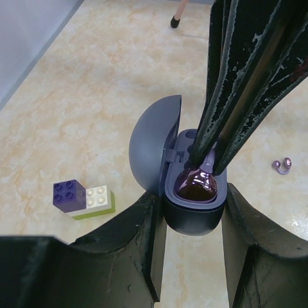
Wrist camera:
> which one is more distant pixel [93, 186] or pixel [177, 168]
pixel [93, 186]
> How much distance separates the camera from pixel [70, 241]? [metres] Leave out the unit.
0.447
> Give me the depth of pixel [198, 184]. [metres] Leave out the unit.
0.111
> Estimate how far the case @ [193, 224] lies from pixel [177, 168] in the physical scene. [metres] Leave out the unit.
0.025
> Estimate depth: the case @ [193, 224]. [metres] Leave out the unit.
0.113
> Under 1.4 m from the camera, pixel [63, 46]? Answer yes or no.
Yes.
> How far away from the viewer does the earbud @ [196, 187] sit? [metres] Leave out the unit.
0.111
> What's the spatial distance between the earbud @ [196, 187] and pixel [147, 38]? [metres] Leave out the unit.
0.611
